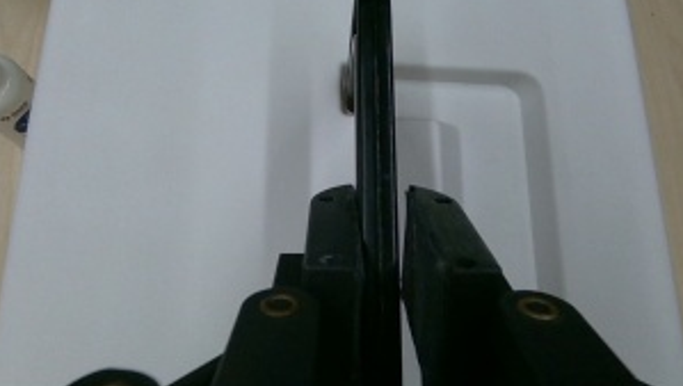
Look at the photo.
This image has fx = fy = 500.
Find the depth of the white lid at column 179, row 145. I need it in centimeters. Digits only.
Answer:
12.9
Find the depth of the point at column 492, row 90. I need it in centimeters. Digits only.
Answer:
14.8
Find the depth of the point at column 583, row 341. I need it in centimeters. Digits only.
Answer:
6.4
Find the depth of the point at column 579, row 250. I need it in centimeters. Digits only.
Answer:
13.5
